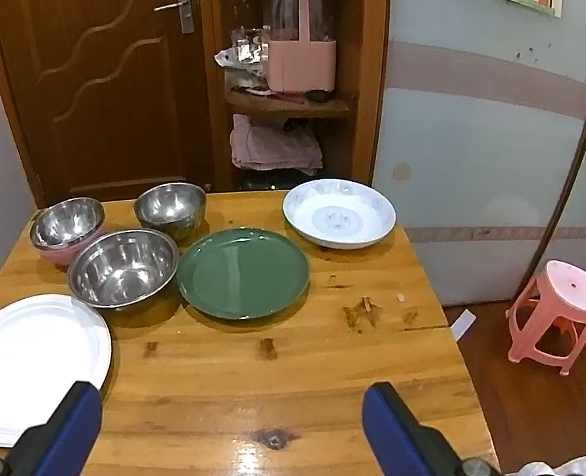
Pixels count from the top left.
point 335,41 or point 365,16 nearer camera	point 365,16
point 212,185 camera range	1.71 metres
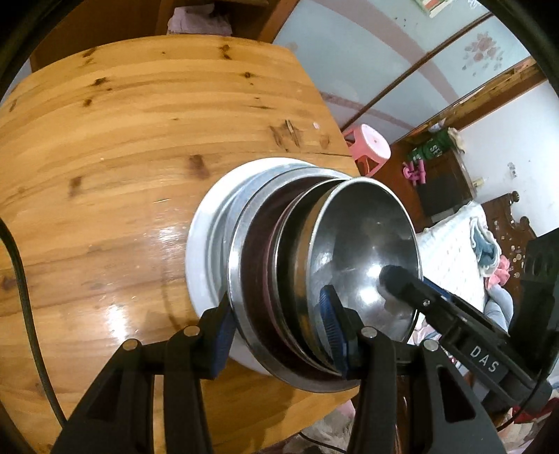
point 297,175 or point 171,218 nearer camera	point 297,175
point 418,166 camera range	1.69 metres
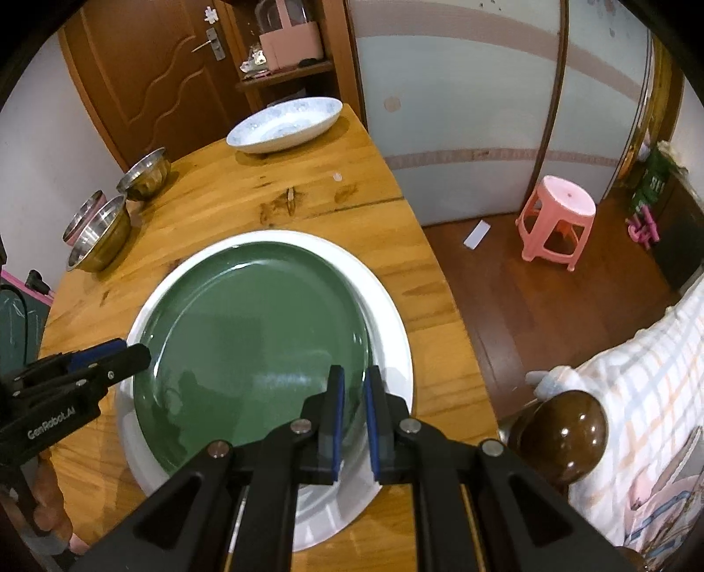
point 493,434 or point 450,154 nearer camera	point 493,434
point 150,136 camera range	0.92 metres
